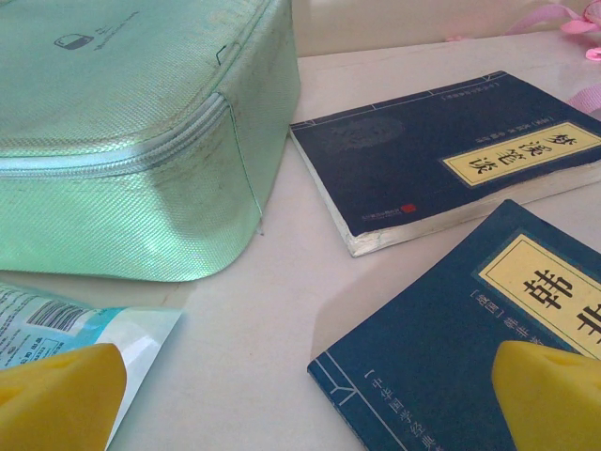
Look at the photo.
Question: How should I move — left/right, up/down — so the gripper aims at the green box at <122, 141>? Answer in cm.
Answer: left: 7.1cm, up: 4.0cm

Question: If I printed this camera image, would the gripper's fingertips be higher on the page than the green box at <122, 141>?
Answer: no

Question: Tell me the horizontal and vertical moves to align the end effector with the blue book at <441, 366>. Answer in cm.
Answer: right: 5.5cm, down: 4.4cm

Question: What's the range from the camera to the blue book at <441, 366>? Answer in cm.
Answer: approx. 14.9cm

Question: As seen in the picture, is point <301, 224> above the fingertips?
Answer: yes

